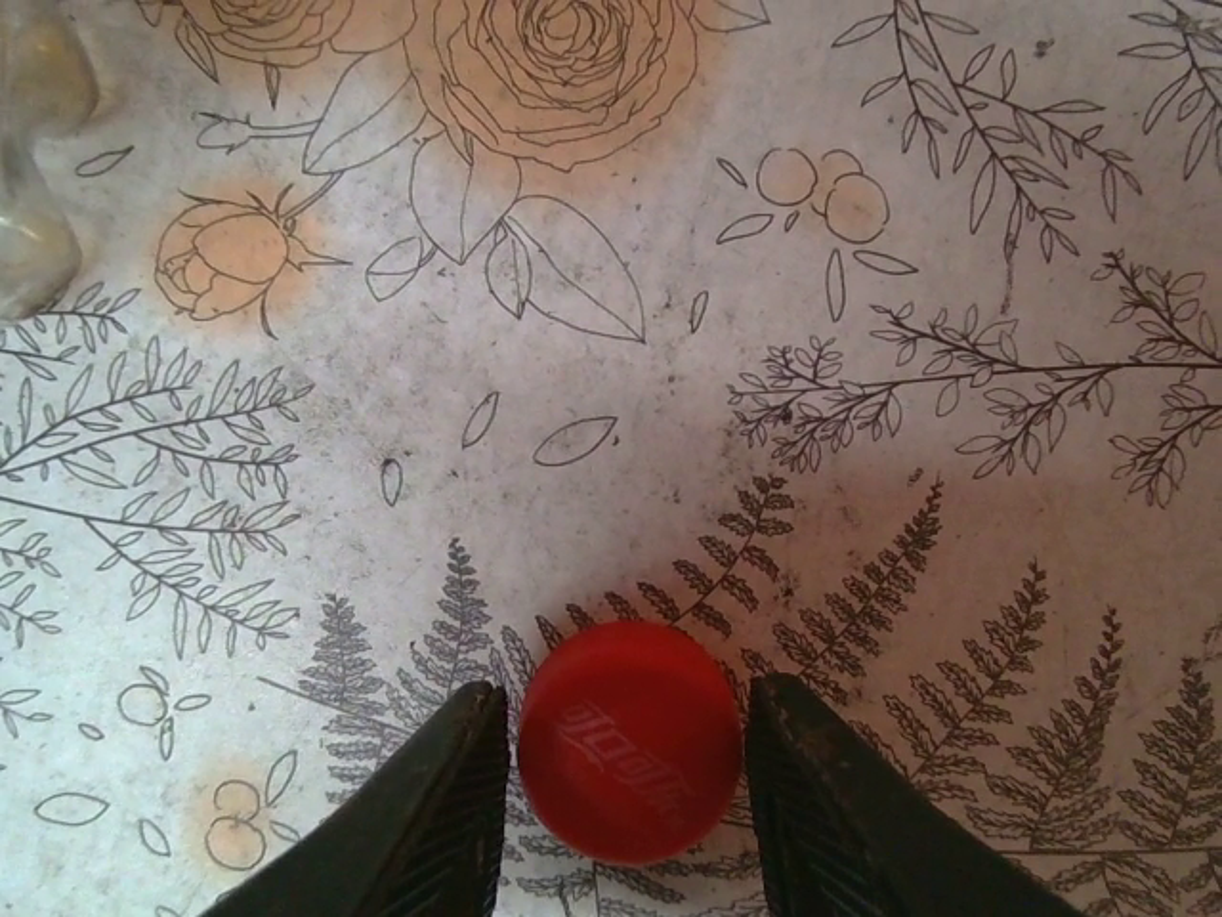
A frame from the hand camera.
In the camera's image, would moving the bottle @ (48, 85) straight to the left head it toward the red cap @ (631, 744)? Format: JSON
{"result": "no"}
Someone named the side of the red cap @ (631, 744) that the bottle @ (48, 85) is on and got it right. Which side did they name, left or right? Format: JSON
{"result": "left"}
